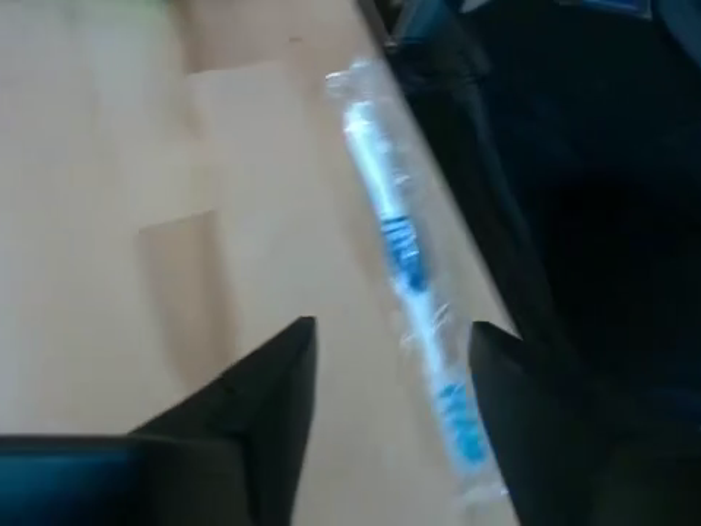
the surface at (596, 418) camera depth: 2.5 in
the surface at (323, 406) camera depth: 7.0 in
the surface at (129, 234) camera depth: 7.4 in
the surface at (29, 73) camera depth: 8.0 in
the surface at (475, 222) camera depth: 8.5 in
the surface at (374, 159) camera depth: 8.3 in
